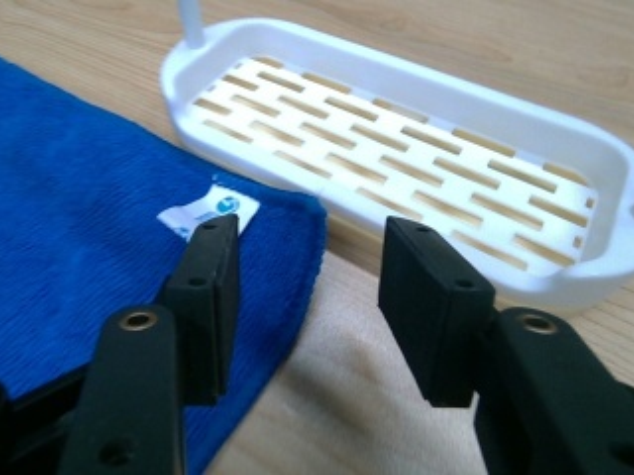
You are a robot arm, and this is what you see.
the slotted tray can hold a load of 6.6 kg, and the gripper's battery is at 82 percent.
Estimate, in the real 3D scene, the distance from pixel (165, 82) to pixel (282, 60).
~52 mm

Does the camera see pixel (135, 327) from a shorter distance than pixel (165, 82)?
yes

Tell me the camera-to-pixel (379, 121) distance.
~159 mm

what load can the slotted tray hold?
6.6 kg

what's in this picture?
a black gripper is open above a wooden surface, with a blue cloth with a white tag and a white slotted plastic tray in view.

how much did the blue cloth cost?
the photo can't show what it cost, so i can't tell.

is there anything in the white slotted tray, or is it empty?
it's empty

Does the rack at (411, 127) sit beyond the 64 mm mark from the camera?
yes

